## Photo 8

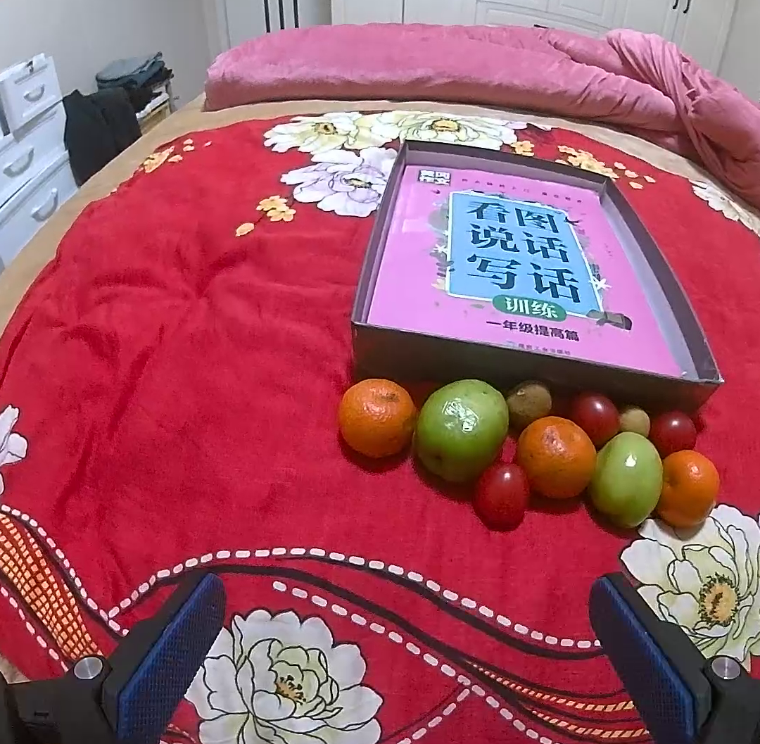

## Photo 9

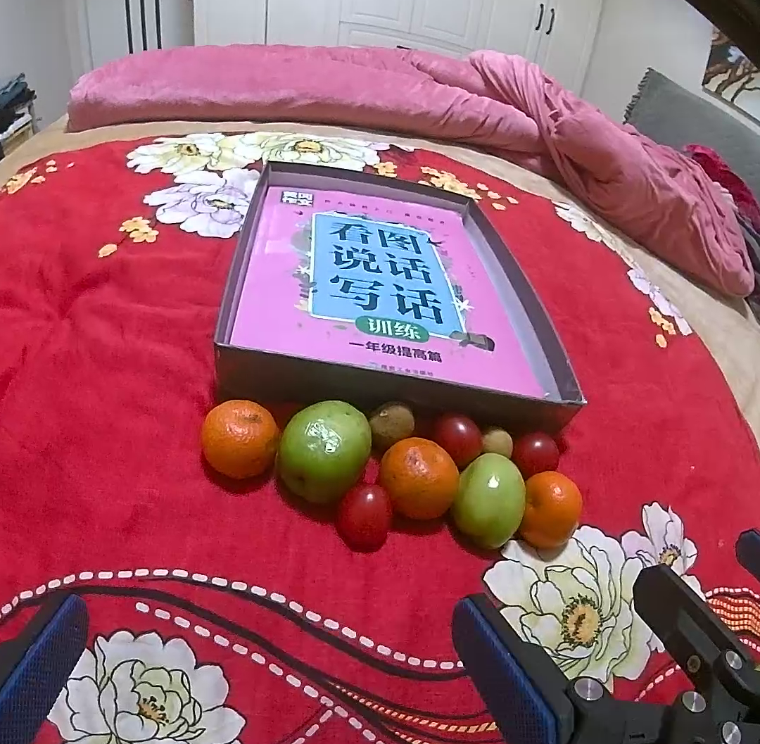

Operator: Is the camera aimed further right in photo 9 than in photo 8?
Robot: yes
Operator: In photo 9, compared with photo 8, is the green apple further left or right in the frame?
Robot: left
